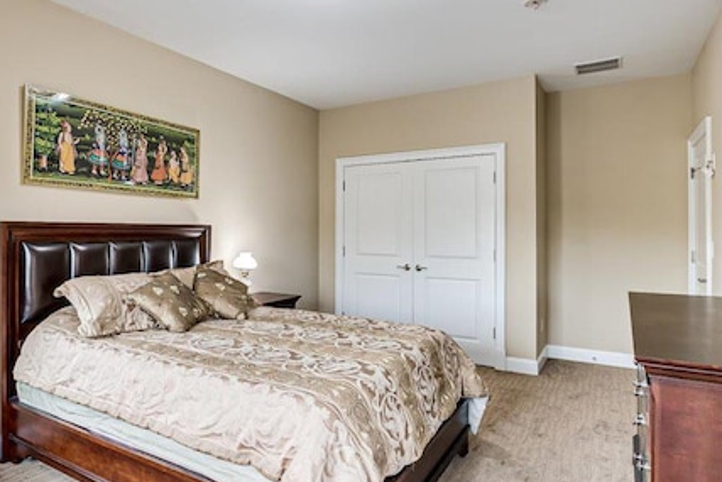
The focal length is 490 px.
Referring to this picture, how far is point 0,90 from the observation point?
2494 millimetres

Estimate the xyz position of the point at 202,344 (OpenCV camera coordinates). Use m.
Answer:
(-0.78, 0.50, 2.33)

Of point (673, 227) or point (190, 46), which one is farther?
point (673, 227)

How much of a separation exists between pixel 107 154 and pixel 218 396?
2052mm

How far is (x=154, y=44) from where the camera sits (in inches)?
135

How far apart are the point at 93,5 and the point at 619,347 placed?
204 inches

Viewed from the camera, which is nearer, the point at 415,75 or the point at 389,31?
the point at 389,31

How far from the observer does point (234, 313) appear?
3.04 metres

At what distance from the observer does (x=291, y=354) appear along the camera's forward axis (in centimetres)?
223

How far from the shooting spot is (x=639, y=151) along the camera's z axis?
4863 millimetres

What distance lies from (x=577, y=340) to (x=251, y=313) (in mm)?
3454

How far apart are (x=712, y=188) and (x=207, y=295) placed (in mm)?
3394

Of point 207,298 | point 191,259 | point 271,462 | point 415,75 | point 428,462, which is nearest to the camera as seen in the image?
point 271,462

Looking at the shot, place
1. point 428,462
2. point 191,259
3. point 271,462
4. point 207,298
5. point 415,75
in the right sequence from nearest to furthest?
point 271,462 → point 428,462 → point 207,298 → point 191,259 → point 415,75

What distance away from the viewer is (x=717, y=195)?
11.3 ft

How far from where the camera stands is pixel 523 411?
12.1 ft

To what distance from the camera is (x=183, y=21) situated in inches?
122

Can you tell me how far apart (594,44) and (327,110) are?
8.88 ft

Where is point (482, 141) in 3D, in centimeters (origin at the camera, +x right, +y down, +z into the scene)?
(110, -94, 477)

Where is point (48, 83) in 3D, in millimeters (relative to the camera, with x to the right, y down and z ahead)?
(-1912, -962, 2742)

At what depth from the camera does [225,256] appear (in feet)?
13.8

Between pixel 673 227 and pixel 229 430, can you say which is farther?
pixel 673 227

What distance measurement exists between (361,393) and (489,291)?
10.4 feet
